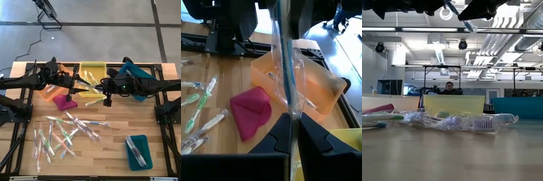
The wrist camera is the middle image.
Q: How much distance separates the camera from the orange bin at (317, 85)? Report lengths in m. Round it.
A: around 0.55 m
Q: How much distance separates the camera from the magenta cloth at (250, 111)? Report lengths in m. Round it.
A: around 0.42 m
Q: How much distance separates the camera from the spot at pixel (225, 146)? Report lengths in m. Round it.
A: around 0.36 m
